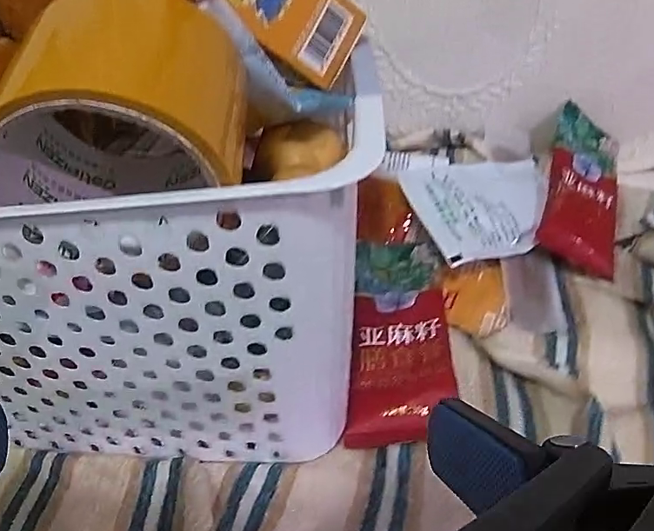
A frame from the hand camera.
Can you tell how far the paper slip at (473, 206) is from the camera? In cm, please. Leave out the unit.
38.5

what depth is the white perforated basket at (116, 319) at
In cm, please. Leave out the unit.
22.9

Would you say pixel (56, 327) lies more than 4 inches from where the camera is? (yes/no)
Yes.

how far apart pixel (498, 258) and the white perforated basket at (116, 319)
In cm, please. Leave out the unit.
22.9

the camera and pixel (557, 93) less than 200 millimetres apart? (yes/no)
No.

